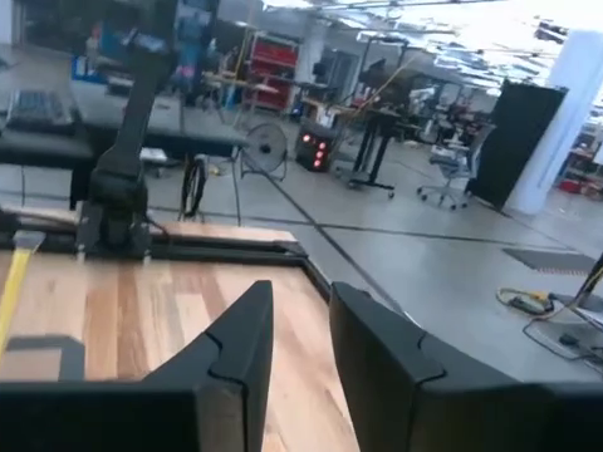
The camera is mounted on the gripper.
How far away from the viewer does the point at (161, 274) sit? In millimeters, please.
The camera is 671 millimeters from the point at (161, 274).
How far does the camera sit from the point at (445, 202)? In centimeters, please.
I'd say 609.2 centimeters.
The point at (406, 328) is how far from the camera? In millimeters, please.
Roughly 79 millimeters from the viewpoint.
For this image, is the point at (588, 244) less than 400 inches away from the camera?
Yes
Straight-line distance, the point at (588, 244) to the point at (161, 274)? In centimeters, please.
It's about 622.6 centimeters.
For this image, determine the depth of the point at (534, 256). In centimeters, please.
I'd estimate 473.1 centimeters.
